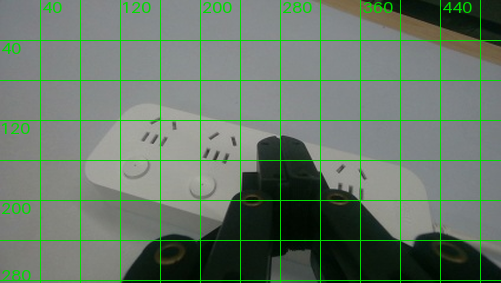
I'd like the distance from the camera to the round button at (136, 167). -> 5.8 inches
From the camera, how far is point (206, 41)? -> 11.0 inches
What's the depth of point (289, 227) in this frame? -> 3.1 inches
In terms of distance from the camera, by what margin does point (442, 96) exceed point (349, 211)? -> 7.6 inches
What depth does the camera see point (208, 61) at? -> 10.2 inches
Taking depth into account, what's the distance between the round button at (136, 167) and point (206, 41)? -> 7.2 inches
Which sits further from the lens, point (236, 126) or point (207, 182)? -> Point (236, 126)
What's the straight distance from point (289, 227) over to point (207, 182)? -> 3.0 inches
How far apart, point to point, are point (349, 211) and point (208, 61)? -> 9.0 inches
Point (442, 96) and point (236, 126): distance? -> 8.9 inches
